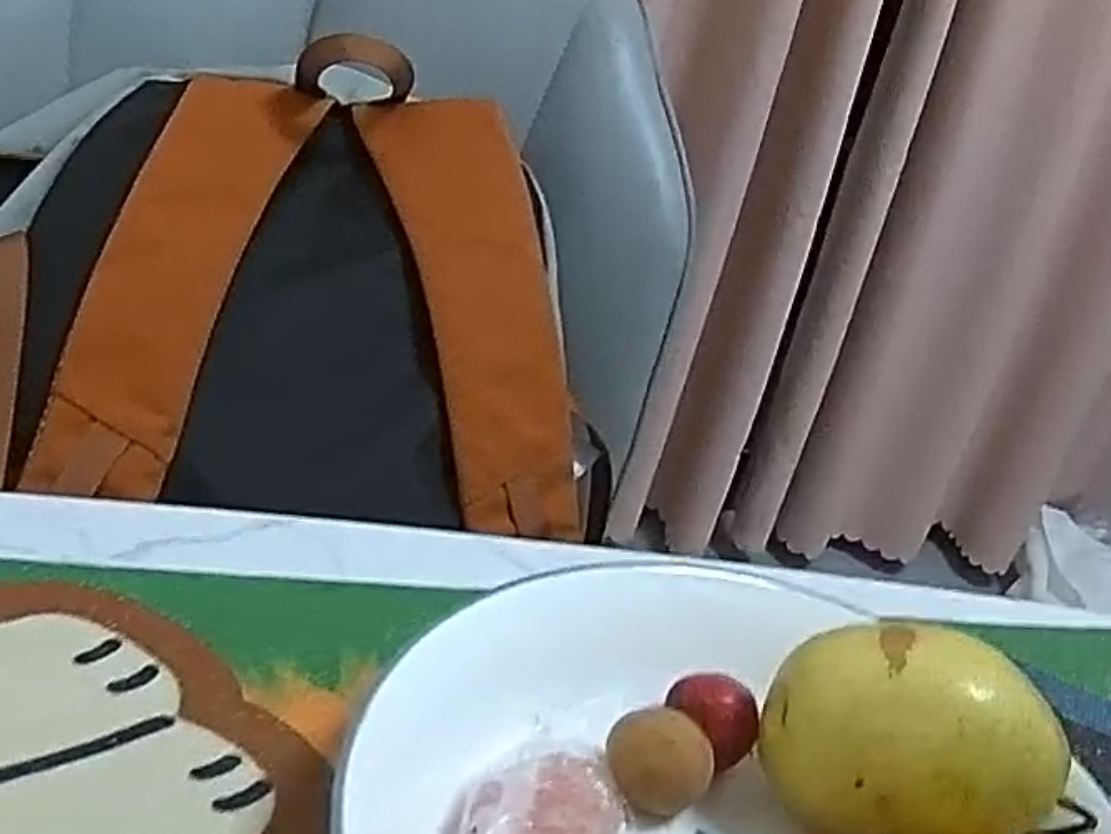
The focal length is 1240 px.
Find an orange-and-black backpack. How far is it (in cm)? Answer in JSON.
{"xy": [228, 293], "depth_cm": 56.8}
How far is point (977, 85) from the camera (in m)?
1.333
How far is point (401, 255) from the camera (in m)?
0.596
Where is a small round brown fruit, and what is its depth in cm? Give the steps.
Location: (662, 759)
Edge pixels: (632, 711), (687, 808)
Size in pixels = √((687 - 632)² + (808 - 711)²) = 112 px
True size ≈ 2.8 cm
Depth = focal length × true size / size in pixels = 1240 × 2.8 / 112 = 31.0 cm
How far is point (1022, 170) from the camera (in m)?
1.430
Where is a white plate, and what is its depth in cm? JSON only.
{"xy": [543, 661], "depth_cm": 30.8}
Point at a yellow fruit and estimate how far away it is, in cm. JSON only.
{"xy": [903, 736], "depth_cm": 27.3}
